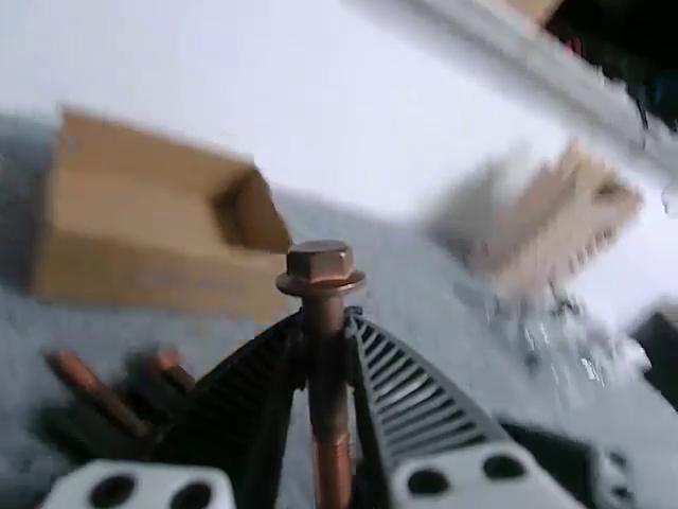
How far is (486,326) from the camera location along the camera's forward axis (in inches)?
20.99

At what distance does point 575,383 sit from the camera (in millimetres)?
540

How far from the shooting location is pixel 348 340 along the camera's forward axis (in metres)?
0.112

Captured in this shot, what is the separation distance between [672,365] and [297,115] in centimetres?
130.6

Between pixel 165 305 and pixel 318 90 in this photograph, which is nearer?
pixel 165 305

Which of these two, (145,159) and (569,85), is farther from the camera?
(569,85)

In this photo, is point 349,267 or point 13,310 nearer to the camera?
point 349,267

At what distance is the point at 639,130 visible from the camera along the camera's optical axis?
79.3cm

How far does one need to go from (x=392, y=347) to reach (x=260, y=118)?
40.4 cm

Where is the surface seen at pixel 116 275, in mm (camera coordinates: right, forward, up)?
(-120, 259, -10)

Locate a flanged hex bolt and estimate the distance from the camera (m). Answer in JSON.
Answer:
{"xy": [320, 278], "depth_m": 0.113}

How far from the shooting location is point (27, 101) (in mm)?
387

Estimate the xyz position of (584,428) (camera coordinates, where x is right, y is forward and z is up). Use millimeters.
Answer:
(239, 466, -168)

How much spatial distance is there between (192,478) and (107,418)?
17.0cm

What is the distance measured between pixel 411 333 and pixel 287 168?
221 millimetres

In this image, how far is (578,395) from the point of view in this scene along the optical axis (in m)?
0.520

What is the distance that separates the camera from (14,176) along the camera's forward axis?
1.093 ft

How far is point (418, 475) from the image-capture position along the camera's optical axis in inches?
2.84
